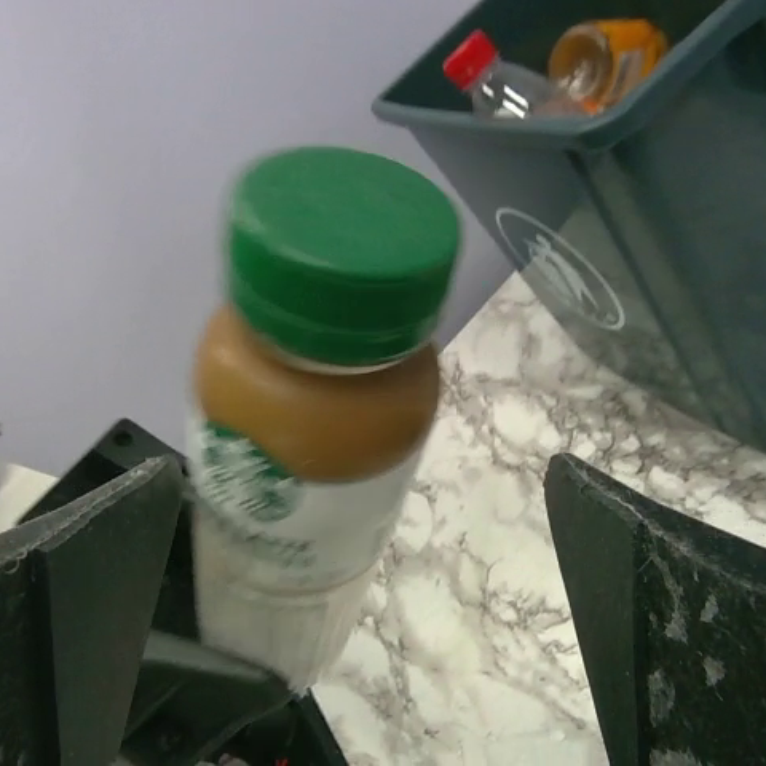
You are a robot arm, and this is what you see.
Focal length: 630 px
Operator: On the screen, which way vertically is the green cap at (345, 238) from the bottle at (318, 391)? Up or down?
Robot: Up.
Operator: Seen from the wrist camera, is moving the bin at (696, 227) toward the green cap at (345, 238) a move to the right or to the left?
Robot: Left.
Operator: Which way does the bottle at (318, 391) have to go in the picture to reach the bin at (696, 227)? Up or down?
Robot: Up.
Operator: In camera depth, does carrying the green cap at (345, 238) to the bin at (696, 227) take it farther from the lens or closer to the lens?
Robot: Farther.
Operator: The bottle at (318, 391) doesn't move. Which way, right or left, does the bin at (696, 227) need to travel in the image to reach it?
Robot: Left.
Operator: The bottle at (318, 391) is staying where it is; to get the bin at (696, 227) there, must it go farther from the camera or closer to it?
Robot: Closer.
